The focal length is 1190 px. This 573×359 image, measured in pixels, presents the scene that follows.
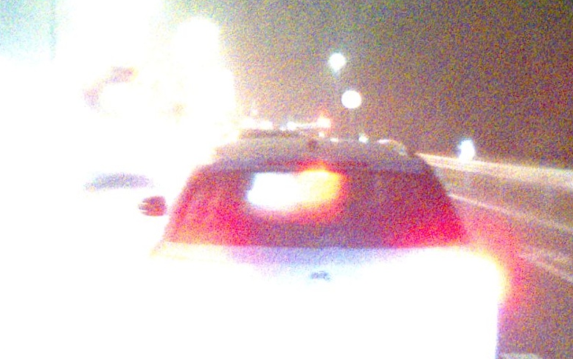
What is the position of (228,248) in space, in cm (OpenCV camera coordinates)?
(-25, 28, 517)

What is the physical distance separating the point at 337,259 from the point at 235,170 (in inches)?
26.5

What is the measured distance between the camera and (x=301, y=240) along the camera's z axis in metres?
5.14

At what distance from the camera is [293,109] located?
5.14 m

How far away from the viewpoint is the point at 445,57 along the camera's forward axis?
58459 millimetres

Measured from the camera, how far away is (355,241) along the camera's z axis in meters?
5.18

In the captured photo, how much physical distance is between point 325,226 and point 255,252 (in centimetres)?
32

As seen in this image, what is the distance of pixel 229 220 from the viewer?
202 inches

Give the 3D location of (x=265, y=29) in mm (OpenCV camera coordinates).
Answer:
(-89, -608, 5035)

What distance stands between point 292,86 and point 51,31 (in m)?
40.7

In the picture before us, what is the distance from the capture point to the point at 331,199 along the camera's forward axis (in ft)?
17.0

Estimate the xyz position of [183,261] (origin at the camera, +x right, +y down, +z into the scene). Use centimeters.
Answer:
(-45, 34, 522)

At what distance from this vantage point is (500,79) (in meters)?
47.0

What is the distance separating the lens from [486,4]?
121ft

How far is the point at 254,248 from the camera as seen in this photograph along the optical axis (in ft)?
16.7
